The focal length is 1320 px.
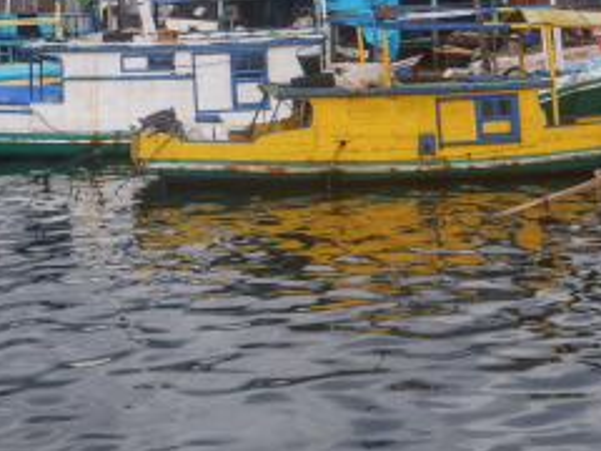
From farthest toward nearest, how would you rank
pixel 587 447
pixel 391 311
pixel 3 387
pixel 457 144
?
pixel 457 144
pixel 391 311
pixel 3 387
pixel 587 447

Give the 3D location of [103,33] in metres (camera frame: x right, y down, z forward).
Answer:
(-4.28, -4.17, 28.71)

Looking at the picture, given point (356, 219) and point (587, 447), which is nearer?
point (587, 447)

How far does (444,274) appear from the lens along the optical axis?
1686 cm

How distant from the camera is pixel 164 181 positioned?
79.2ft

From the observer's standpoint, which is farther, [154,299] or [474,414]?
[154,299]

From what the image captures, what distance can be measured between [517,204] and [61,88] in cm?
1260

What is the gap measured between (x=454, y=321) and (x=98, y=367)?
12.8 feet

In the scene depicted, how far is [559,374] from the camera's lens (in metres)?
12.5

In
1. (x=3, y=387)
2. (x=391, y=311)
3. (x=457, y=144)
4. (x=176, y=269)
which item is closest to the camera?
(x=3, y=387)

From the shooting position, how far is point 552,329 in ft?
46.3

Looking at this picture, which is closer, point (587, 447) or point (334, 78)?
point (587, 447)

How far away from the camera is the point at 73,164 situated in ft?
93.5

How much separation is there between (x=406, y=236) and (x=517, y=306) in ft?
14.7

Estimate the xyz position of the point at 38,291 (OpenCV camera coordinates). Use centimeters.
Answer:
(-328, 82, 1683)

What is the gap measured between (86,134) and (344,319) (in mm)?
14726

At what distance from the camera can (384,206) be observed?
21.9 m

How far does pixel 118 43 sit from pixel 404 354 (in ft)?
53.9

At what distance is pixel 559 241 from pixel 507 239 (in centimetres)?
75

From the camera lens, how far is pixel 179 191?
23861 mm

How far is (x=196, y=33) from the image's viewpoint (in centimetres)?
3025

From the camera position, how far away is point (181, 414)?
11779 millimetres

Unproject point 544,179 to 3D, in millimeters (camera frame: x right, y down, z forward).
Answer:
(4392, -832, 23625)
